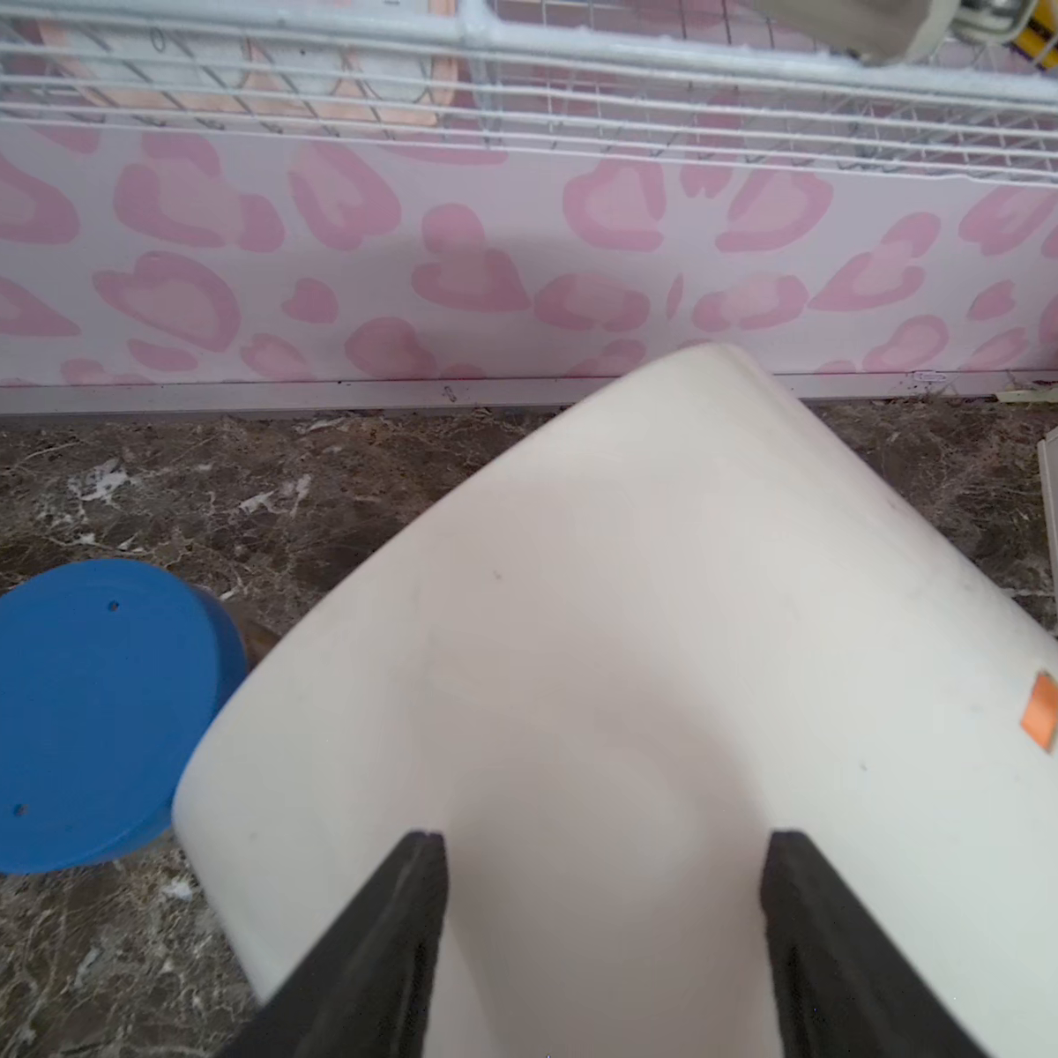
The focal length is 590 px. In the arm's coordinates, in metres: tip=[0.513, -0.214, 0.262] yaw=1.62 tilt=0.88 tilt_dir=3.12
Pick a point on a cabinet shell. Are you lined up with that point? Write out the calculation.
Cabinet shell: pixel (691, 596)
Spot straight below the gripper: (602, 860)
Offset right in the image ≈ 0.018 m
Offset up in the image ≈ 0.043 m
Image right, in the arm's axes = (cos(yaw), sin(yaw)) = (cos(1.62), sin(1.62)) = (-0.049, 0.999)
Image up, in the arm's axes = (-sin(yaw), cos(yaw)) = (-0.999, -0.049)
Move = offset right × image right + offset up × image up = 0.018 × (-0.049, 0.999) + 0.043 × (-0.999, -0.049) = (-0.044, 0.016) m
New position = tip + move = (0.513, -0.214) + (-0.044, 0.016) = (0.469, -0.198) m
Length of the move = √((-0.044)² + 0.016²) = 0.047 m
Lined up (within 0.02 m)? 0.047 ≥ 0.02, so no
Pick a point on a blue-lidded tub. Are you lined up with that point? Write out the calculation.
Blue-lidded tub: pixel (61, 715)
Spot straight below the gripper: (602, 860)
Offset right in the image ≈ -0.123 m
Offset up in the image ≈ 0.026 m
Image right, in the arm's axes = (cos(yaw), sin(yaw)) = (cos(1.62), sin(1.62)) = (-0.049, 0.999)
Image up, in the arm's axes = (-sin(yaw), cos(yaw)) = (-0.999, -0.049)
Move = offset right × image right + offset up × image up = -0.123 × (-0.049, 0.999) + 0.026 × (-0.999, -0.049) = (-0.020, -0.124) m
New position = tip + move = (0.513, -0.214) + (-0.020, -0.124) = (0.493, -0.338) m
Length of the move = √((-0.020)² + (-0.124)²) = 0.126 m
Lined up (within 0.02 m)? 0.126 ≥ 0.02, so no
